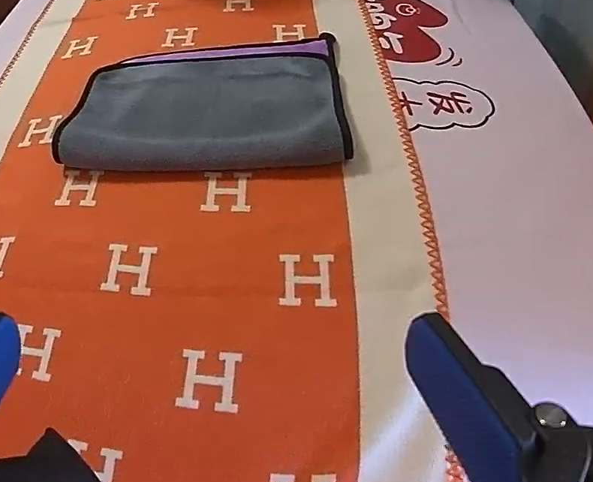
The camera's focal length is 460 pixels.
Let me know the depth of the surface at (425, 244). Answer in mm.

382 millimetres

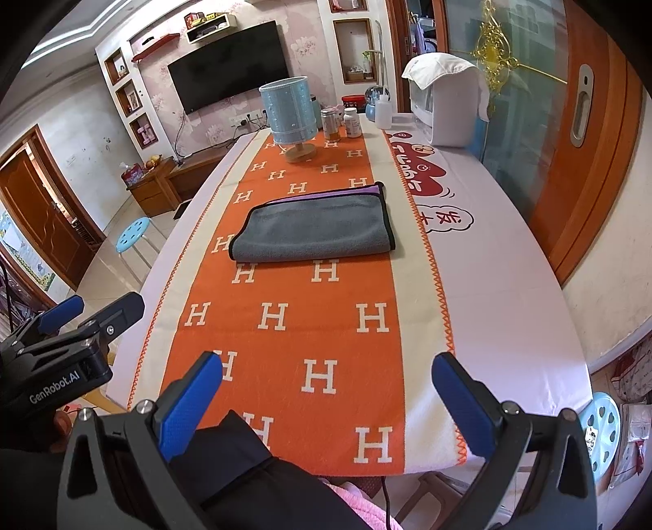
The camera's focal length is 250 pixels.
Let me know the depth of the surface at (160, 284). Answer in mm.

464 millimetres

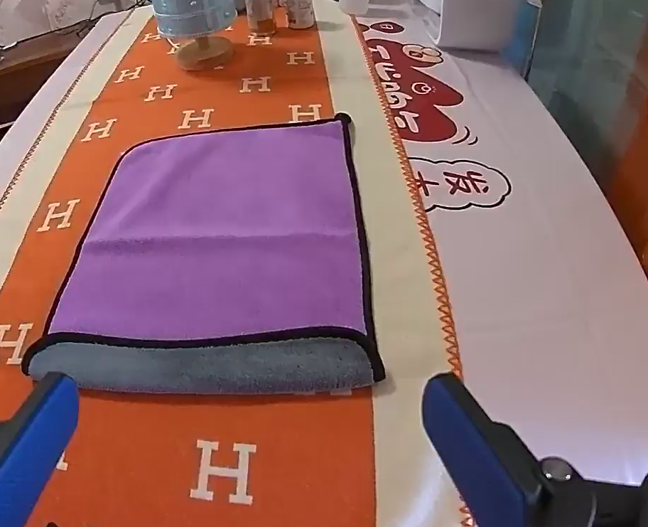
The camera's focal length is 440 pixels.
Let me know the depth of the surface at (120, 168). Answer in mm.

479 millimetres

